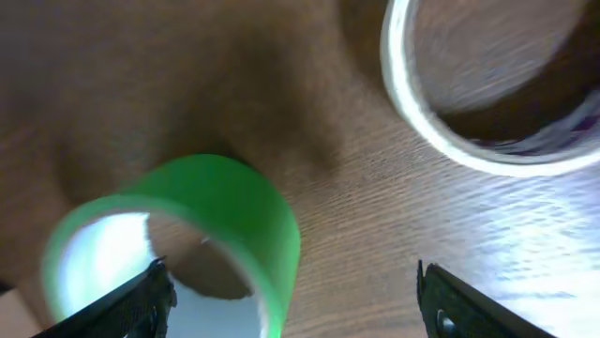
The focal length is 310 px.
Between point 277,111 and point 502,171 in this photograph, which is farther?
point 277,111

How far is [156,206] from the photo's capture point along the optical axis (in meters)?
0.096

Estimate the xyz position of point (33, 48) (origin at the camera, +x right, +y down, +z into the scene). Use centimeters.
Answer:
(-12.1, -5.5, 13.8)

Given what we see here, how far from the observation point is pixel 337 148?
13.2 centimetres

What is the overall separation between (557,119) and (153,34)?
0.166 meters

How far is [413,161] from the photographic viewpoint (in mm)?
129

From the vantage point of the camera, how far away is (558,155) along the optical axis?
0.099 meters

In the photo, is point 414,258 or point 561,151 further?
point 414,258

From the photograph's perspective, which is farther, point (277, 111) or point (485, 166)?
point (277, 111)

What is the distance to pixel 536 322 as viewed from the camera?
5.65 inches

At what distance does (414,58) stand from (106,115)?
13.9cm

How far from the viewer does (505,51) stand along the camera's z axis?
111mm

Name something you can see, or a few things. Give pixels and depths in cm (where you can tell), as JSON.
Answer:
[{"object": "white tape roll", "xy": [487, 94], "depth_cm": 11.7}, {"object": "green tape roll", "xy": [202, 234]}]

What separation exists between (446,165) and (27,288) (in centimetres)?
24.9

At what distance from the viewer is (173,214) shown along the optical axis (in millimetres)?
96

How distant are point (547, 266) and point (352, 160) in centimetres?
9.9

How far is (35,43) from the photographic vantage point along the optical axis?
0.137 meters

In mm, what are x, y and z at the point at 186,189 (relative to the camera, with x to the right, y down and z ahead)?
(-40, 8, 108)
